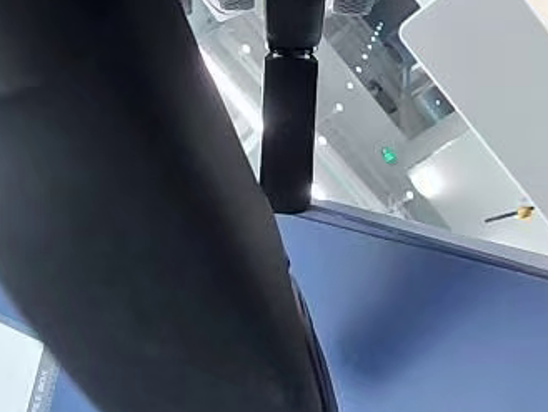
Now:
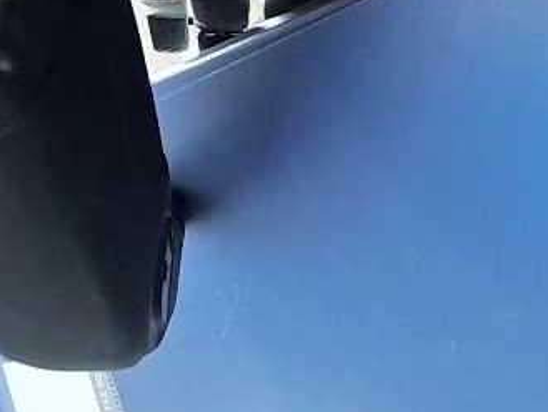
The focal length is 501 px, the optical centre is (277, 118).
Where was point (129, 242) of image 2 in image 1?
on the gripper
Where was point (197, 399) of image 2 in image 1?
out of view
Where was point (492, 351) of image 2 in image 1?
out of view
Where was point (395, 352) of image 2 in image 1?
out of view
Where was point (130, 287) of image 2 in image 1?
on the gripper
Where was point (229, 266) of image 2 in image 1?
out of view
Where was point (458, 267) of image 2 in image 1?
out of view
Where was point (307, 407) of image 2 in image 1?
out of view
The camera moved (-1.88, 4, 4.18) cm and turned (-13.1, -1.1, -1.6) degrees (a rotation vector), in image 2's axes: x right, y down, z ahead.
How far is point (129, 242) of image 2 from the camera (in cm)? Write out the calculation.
In image 1: it moves with the camera, so can't triangulate
Depth by eye ≈ 6.3 cm
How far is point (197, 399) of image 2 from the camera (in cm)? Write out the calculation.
In image 1: out of view, so can't triangulate
Depth by eye ≈ 11.3 cm
